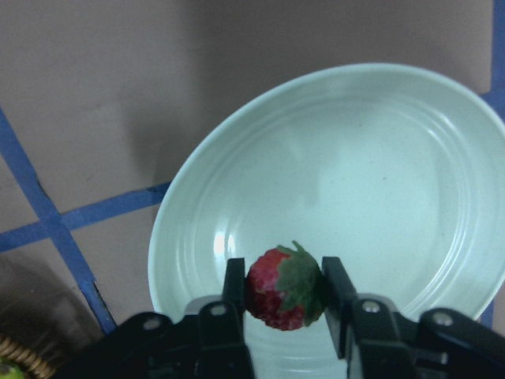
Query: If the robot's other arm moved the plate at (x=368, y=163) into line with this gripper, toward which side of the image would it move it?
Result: Left.
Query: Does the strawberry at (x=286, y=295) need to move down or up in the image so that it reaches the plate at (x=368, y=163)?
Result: Up.
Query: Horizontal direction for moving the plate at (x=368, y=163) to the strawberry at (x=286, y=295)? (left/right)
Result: Left.
